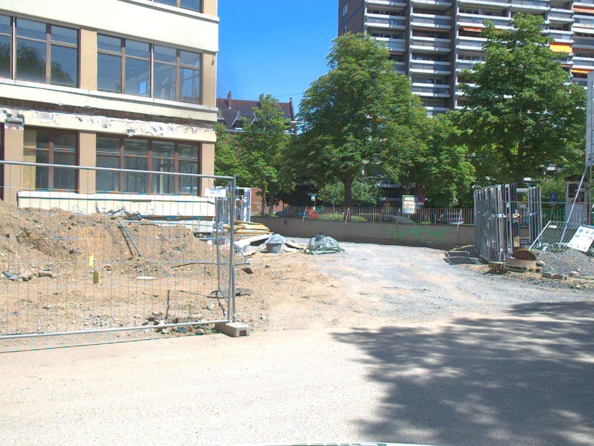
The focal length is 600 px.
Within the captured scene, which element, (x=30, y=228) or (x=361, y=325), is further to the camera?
(x=30, y=228)

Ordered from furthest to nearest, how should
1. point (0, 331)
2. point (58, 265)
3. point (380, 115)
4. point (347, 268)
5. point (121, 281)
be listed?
point (380, 115) → point (347, 268) → point (58, 265) → point (121, 281) → point (0, 331)

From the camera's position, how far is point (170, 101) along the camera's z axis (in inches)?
1300

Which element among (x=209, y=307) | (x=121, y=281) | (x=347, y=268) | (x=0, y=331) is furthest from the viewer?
(x=347, y=268)

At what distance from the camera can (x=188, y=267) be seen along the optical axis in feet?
53.5

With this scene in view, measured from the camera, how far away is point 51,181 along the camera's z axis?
83.0 feet

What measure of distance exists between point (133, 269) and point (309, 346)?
852 cm

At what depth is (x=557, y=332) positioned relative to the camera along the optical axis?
27.5 feet

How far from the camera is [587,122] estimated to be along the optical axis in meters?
23.4

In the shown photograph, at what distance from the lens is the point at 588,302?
1152 cm

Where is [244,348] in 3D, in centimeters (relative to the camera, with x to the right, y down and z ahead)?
(-62, 141, 711)

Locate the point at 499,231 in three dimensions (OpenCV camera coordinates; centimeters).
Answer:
(638, 27, 1877)

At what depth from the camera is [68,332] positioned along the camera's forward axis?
7.75 meters

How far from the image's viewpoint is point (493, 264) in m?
16.8

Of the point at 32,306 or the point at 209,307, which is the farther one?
the point at 209,307

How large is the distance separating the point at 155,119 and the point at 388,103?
1879cm

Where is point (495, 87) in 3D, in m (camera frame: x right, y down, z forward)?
(10.16, -6.63, 30.49)

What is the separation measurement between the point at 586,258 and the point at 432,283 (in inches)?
258

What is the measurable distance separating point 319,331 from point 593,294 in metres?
7.52

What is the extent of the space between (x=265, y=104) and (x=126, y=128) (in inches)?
917

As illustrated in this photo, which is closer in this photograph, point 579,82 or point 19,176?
point 19,176

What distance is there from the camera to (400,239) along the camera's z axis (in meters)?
31.8

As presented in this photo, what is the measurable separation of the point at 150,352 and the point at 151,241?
10161 mm
